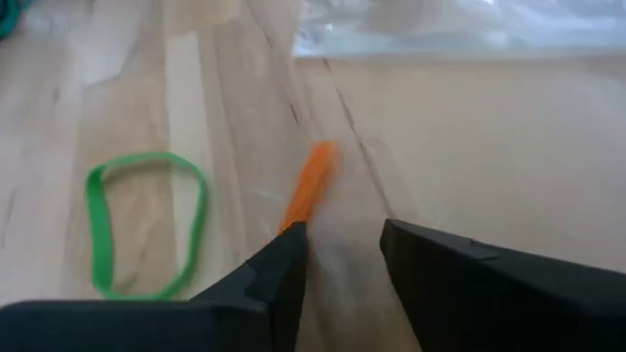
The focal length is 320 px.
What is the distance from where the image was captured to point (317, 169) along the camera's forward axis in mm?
110

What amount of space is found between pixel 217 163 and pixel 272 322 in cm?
7.0

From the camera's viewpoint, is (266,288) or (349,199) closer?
(266,288)

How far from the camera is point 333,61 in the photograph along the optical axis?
135mm

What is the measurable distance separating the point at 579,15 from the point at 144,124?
7.51 inches

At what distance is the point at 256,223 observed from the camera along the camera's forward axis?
0.350ft

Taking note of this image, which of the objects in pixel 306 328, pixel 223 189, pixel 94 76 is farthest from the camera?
pixel 94 76

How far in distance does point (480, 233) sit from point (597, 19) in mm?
117

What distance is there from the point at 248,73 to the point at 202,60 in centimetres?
2.4

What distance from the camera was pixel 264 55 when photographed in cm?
14.1

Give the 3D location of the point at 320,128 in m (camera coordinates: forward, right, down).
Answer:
(0.119, 0.003, -0.018)

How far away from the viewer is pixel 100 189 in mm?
120

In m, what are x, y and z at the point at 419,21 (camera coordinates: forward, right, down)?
(0.143, 0.048, -0.070)

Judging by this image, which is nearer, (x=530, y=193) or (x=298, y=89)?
(x=530, y=193)

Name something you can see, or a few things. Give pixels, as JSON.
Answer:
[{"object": "orange rubber band", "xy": [309, 186]}, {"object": "green rubber band", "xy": [146, 224]}]

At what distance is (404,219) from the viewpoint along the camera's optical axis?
3.97 inches

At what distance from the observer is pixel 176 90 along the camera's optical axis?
0.451 ft

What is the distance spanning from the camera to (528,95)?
0.383 ft
